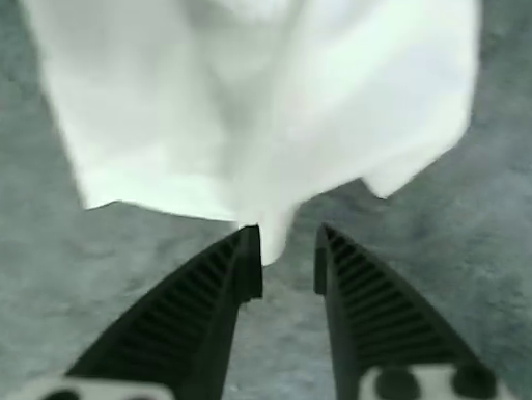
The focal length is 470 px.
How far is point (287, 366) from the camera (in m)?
0.24
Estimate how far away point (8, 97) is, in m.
0.20
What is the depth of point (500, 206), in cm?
20.5
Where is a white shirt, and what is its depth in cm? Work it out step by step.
Pixel: (268, 67)
Edges: (44, 87), (474, 87)
Span in pixels = 474 - 44 = 430 px
True span ≈ 17.7 cm
Distance = focal length × true span / span in pixels = 470 × 17.7 / 430 = 19.3 cm
